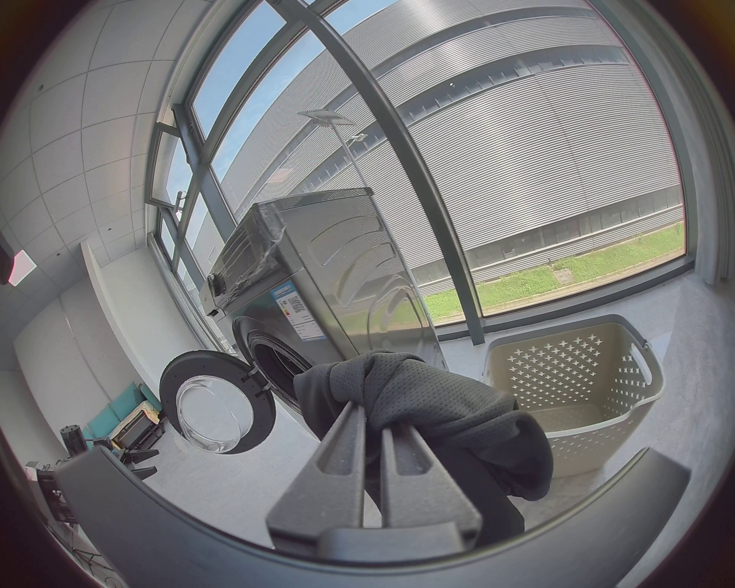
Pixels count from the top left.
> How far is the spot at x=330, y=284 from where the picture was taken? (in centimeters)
33.4cm.
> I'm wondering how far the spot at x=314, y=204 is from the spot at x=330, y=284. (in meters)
0.157m.
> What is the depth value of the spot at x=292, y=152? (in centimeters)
98.4cm.
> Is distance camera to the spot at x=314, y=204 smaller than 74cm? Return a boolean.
True
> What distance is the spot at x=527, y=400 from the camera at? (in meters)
0.476m.
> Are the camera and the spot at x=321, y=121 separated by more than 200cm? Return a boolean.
False
